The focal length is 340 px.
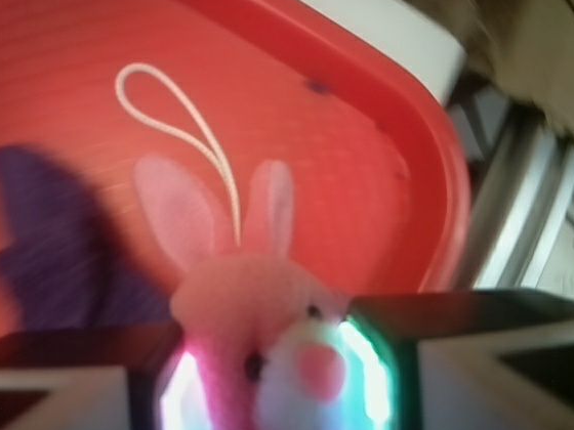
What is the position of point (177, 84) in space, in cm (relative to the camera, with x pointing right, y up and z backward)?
(-4.2, 5.0, -12.8)

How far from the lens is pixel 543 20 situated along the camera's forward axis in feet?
0.492

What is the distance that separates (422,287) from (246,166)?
3.24 inches

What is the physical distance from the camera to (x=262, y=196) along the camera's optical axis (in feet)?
0.430

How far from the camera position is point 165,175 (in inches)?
4.86

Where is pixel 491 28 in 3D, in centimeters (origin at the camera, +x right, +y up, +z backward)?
(9.7, 8.8, -15.5)

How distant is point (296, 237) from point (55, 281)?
0.083 metres

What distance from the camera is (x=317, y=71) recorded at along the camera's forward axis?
13.5 centimetres

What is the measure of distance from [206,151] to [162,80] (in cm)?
3.2

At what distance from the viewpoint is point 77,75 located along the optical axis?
0.120 meters

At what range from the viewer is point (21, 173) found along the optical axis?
0.100 metres

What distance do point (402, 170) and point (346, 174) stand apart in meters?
0.025

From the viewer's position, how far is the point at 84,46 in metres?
0.121

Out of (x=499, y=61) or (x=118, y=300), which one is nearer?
(x=118, y=300)

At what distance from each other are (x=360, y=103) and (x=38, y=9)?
0.132 metres

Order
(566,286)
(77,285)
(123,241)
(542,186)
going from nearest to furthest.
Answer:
1. (77,285)
2. (123,241)
3. (542,186)
4. (566,286)

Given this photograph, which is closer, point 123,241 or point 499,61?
point 123,241

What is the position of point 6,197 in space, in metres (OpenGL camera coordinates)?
(-0.090, 0.006, -0.100)

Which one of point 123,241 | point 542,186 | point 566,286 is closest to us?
point 123,241

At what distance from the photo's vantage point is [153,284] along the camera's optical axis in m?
0.110

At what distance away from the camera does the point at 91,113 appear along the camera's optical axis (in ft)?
0.394

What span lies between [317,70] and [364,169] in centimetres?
4.4

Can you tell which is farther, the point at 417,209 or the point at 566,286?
the point at 566,286
